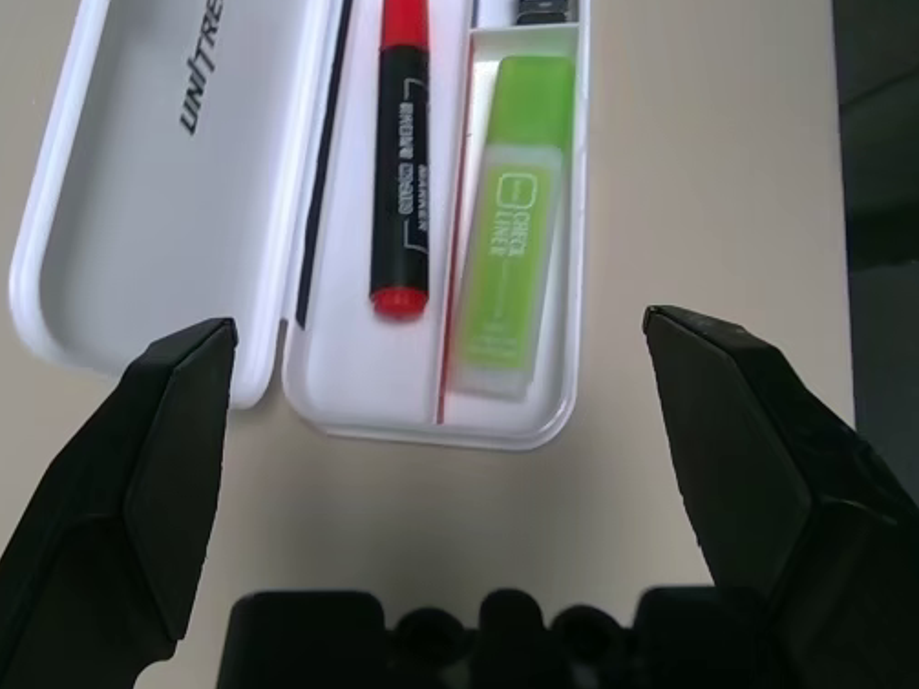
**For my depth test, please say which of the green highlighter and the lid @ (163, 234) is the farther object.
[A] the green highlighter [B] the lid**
A

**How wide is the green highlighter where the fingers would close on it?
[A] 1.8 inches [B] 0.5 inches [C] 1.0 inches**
C

